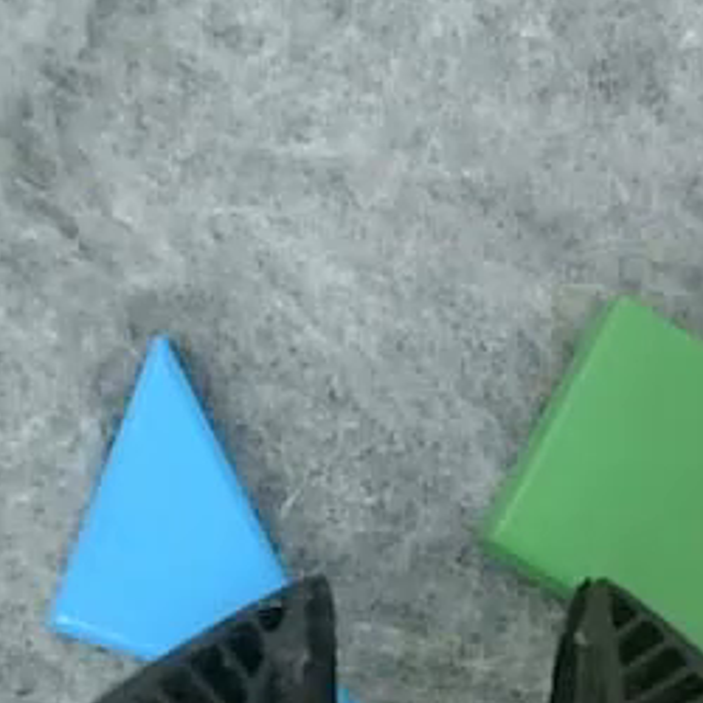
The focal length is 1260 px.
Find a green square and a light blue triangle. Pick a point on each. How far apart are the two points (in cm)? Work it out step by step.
Green square: at (673, 482), depth ≈ 15.3 cm
Light blue triangle: at (172, 535), depth ≈ 14.0 cm
Offset across the image ≈ 5.8 cm
Depth offset = 15.3 - 14.0 = 1.3 cm
Total distance = sqrt(offset across the image^2 + depth offset^2) = sqrt(5.8^2 + 1.3^2) = 5.9 cm
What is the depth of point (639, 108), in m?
0.17
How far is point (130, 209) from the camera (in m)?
0.15
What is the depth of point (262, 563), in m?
0.14
